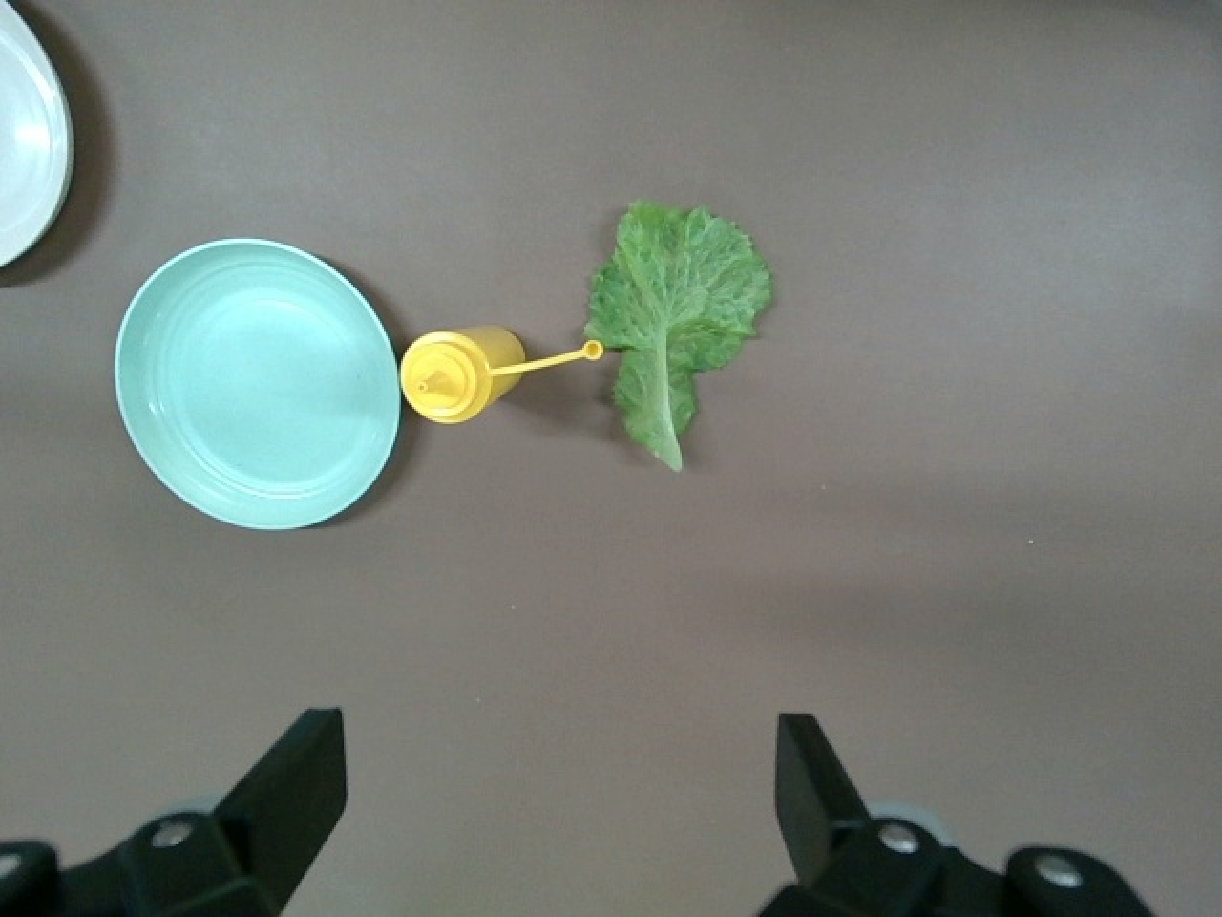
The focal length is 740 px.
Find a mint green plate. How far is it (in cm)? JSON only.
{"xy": [258, 383], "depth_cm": 51.9}
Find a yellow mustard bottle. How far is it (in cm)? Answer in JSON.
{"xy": [459, 373], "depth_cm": 36.8}
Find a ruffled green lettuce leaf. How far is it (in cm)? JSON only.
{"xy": [678, 325], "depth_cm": 48.7}
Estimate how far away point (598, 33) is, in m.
0.471
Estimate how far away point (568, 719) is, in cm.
57.2
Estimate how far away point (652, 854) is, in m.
0.595
